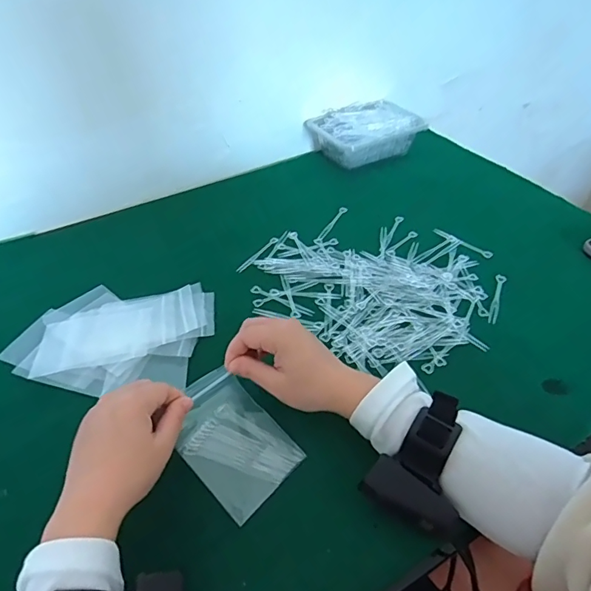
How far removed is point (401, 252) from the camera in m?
0.61

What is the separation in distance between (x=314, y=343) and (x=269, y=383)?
0.05m

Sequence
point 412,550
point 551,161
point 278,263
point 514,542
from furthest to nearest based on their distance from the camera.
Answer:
point 551,161
point 278,263
point 412,550
point 514,542

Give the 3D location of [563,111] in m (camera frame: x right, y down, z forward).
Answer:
(0.752, -0.514, 1.283)

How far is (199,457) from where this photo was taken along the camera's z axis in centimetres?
38.6

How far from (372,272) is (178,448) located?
316 mm

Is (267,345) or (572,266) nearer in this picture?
(267,345)

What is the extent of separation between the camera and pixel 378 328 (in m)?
0.51

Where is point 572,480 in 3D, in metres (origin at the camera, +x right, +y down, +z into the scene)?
(0.206, 0.138, 0.340)

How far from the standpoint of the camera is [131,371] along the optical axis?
470mm

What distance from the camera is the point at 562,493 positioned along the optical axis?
33.8 centimetres

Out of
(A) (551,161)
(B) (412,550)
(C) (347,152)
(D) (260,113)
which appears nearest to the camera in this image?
(B) (412,550)

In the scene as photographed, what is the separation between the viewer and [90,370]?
47.2cm

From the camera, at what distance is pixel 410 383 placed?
15.58 inches

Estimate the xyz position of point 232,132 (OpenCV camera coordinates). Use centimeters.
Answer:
(-11.9, -30.9, 86.7)

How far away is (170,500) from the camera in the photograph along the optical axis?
45.4cm

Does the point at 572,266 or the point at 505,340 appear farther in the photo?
the point at 572,266

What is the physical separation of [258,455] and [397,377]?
13.8 centimetres

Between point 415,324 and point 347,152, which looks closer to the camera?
point 415,324

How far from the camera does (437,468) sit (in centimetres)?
36.0

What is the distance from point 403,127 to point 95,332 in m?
0.56

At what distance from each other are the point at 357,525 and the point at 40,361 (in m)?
0.37

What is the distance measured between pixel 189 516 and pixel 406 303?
325 millimetres
